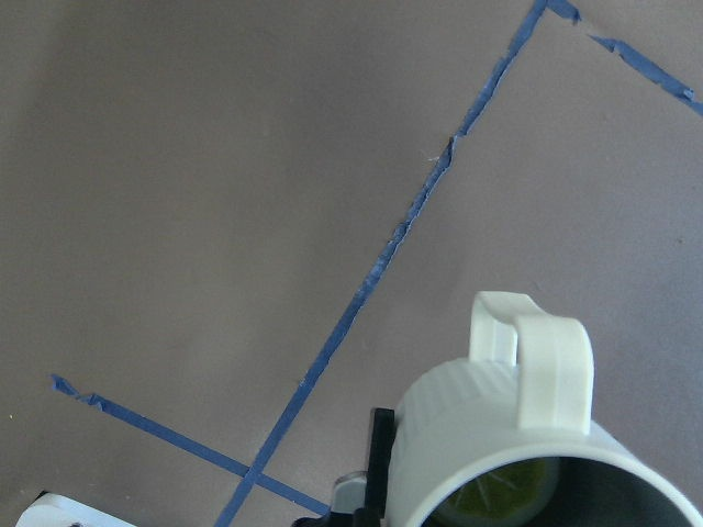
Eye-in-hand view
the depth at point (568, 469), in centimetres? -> approximately 19.3 centimetres
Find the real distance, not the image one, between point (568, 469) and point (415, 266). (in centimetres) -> approximately 19.0 centimetres
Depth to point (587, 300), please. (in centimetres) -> approximately 37.6 centimetres
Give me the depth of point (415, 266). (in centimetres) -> approximately 36.3 centimetres
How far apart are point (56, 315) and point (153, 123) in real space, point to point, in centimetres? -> approximately 14.9 centimetres
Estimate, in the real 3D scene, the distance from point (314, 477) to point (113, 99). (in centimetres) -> approximately 30.2 centimetres
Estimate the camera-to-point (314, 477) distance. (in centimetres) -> approximately 39.0 centimetres
